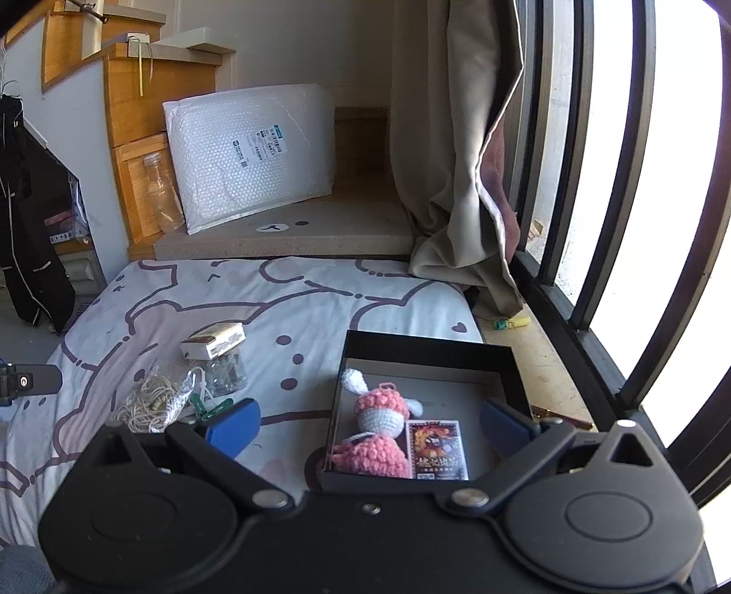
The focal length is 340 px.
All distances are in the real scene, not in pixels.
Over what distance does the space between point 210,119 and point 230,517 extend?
0.799 m

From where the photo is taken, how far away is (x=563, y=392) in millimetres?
474

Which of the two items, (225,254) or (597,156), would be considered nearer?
(597,156)

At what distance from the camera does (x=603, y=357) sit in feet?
1.236

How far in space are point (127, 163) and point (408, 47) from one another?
673 mm

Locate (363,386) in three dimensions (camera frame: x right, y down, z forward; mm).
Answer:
(-10, 74, 350)

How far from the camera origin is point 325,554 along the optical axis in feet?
0.140

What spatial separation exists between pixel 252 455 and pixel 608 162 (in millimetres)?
568

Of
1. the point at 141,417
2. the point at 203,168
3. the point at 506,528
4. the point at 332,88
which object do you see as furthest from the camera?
the point at 332,88

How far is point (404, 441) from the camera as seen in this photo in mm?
332

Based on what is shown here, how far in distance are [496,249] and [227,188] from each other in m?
0.576

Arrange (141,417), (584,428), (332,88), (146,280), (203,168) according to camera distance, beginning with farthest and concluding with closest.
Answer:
(332,88) > (203,168) > (146,280) > (584,428) > (141,417)

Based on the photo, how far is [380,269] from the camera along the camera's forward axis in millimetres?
624

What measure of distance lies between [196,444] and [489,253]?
0.570m

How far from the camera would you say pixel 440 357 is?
15.61 inches

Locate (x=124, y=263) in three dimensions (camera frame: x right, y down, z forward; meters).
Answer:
(-0.602, -0.128, 0.656)

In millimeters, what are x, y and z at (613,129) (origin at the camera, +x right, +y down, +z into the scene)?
(318, -247, 313)

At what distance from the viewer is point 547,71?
1.360ft

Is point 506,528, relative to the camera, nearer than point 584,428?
Yes

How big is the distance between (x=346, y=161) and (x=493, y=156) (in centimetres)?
55.4

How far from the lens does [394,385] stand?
0.399 metres

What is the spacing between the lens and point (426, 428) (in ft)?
1.114

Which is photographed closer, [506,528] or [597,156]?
[506,528]
